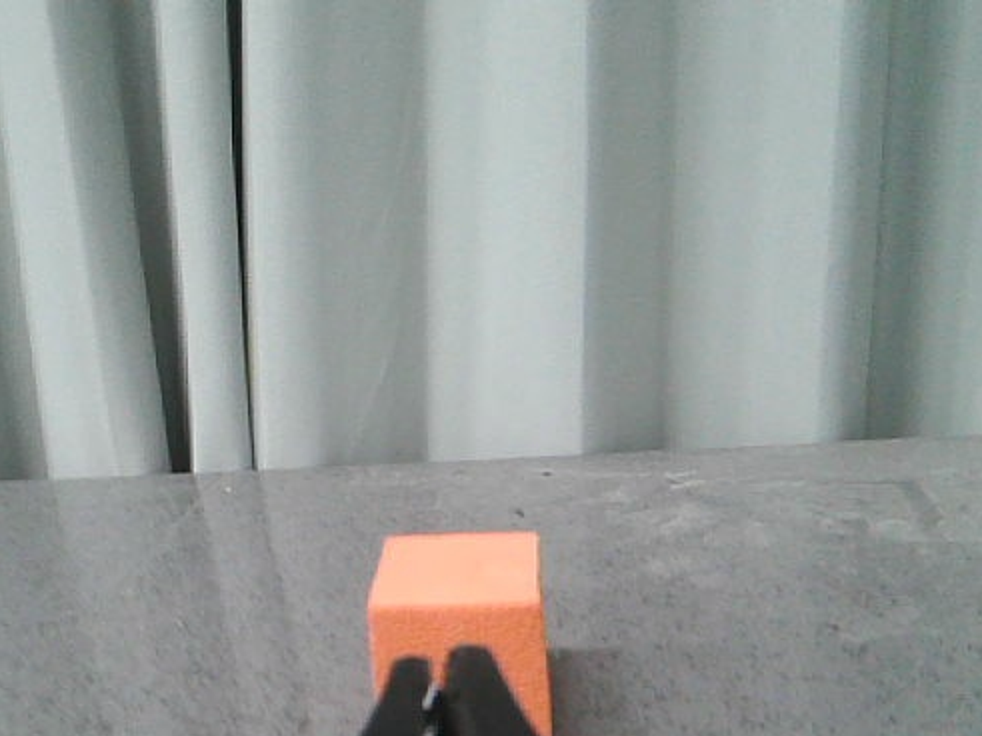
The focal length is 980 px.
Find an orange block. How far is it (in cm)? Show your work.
Location: (447, 591)
Edge pixels: (371, 643), (545, 636)
Span in the image = √((545 - 371)² + (643 - 636)²) = 174 px
True span ≈ 5.7 cm
Distance = focal length · true span / span in the image = 980 · 5.7 / 174 = 32.1 cm
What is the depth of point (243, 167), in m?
0.64
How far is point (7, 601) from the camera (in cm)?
49.9
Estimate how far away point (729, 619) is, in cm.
43.4
